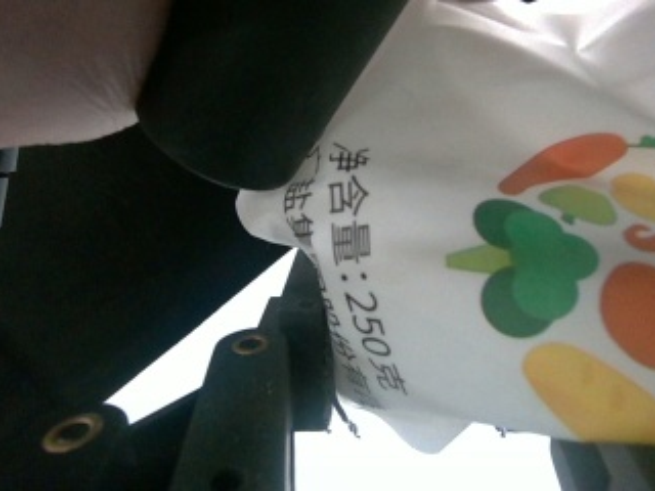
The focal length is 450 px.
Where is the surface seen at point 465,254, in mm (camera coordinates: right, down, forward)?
(21, 1, 65)

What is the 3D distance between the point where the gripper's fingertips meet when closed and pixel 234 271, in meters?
1.028

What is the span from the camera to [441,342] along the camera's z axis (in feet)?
0.216

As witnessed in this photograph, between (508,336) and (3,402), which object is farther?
(3,402)

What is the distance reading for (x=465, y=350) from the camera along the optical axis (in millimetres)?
64

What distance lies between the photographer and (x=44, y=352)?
0.961 meters

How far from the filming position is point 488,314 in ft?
0.203

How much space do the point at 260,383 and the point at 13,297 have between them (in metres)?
1.057

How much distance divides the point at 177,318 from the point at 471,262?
1.077 metres

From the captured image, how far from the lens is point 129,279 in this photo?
1020 mm

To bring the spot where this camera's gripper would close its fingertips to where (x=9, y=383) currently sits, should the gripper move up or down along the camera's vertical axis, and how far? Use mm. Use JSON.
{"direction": "down", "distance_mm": 272}

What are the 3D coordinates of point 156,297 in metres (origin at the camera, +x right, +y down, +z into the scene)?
(-0.385, 0.119, 1.043)

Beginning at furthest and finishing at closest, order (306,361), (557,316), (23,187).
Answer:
(23,187)
(306,361)
(557,316)

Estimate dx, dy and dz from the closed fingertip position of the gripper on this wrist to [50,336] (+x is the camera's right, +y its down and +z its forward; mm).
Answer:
(-587, 182, 851)

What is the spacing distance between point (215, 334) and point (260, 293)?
6.2 centimetres

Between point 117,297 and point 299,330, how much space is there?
3.401 ft

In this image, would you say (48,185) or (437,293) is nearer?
(437,293)

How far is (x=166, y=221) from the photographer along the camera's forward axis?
1.051 meters

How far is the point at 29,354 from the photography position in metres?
0.951

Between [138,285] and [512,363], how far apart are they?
1067 millimetres

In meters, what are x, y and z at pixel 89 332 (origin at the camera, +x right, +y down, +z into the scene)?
(-0.506, 0.186, 0.990)

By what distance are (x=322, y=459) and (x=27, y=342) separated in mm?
937

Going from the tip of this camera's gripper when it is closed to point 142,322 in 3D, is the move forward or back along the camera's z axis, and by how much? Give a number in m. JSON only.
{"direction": "forward", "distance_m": 0.919}

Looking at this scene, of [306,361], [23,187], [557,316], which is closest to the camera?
[557,316]

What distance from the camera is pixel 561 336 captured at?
0.058m

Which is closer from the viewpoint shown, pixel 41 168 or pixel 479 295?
pixel 479 295

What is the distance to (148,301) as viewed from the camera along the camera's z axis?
103.6cm
